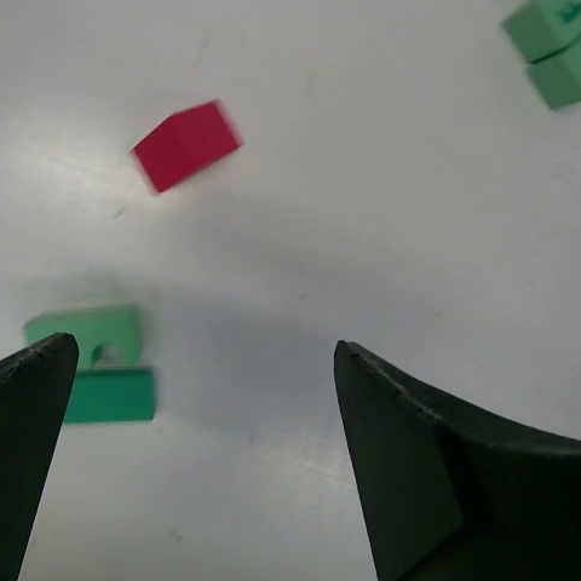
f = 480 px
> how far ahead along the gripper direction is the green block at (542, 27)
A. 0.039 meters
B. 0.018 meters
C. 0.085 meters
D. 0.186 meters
D
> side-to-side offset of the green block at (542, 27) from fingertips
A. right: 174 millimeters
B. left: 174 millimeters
A
